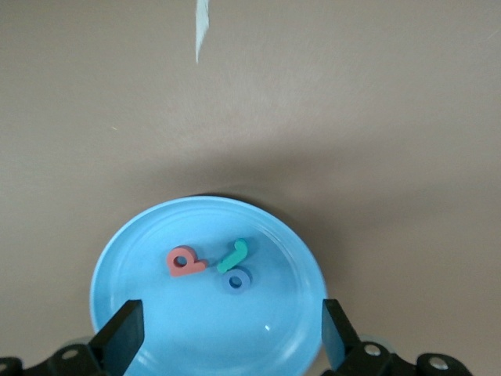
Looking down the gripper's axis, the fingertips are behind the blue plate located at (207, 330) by 10.1 cm.
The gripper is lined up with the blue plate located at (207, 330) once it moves 3.0 cm to the left and 7.2 cm down.
